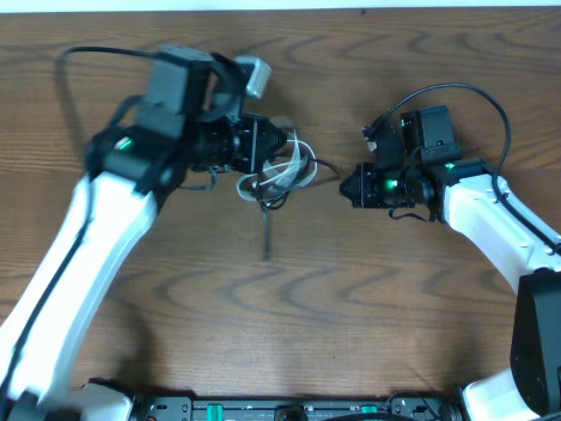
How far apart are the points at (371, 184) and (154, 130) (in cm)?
36.4
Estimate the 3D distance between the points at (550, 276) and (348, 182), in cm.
43.1
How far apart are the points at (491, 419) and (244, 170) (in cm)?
40.0
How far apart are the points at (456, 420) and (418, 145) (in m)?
0.35
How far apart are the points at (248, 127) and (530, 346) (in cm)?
35.1
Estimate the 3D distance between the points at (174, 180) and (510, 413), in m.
0.43
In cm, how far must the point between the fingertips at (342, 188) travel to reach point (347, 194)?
2.5
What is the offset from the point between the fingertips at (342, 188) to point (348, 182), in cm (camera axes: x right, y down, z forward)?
0.5, -0.9, -2.5
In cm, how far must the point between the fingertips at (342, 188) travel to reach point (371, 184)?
10.4
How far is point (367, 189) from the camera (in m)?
0.78
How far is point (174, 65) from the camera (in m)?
0.52
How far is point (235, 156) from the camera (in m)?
0.63
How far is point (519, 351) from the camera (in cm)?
48.2
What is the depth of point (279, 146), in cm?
69.9
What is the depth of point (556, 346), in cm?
44.0
